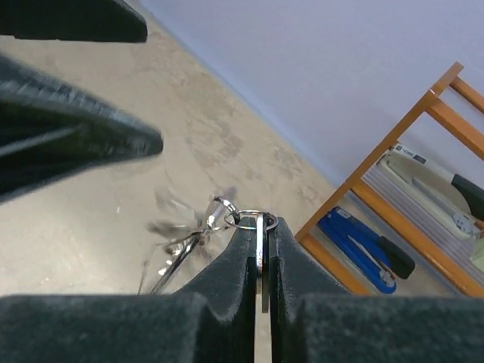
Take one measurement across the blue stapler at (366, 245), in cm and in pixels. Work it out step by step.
True size: about 5.6 cm
Endpoints: (352, 260), (378, 234)
Size in the image = sqrt((378 - 352)^2 + (260 - 234)^2) = 37 px
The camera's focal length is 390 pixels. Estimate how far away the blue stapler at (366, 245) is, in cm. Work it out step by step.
Distance = focal length * true size / size in the image = 390 * 5.6 / 37 = 59.0 cm
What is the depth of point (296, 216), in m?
0.62
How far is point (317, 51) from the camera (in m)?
0.65
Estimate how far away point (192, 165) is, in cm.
59.5
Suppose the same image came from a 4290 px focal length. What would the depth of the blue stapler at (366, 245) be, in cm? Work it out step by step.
Distance = focal length * true size / size in the image = 4290 * 5.6 / 37 = 649.3 cm
